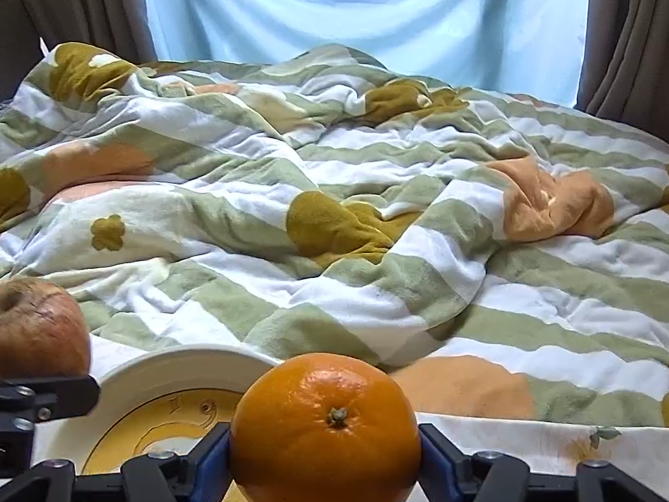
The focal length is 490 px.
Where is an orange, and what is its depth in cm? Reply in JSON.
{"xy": [323, 444], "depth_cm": 11.1}
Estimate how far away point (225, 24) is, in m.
1.276
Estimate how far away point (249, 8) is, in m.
1.222
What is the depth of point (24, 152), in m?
0.863
